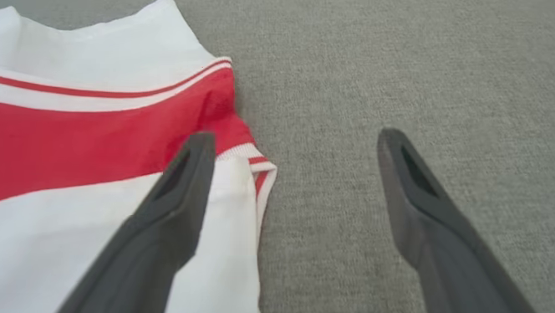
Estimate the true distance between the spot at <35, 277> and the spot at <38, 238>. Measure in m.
0.016 m
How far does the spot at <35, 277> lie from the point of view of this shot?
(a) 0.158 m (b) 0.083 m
(a)
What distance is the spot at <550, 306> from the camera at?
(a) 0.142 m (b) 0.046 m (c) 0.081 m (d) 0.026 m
(a)
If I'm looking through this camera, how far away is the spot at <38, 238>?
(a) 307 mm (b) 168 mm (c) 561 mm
(b)
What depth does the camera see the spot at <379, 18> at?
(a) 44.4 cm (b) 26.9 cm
(b)
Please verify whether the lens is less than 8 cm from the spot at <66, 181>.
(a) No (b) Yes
(a)
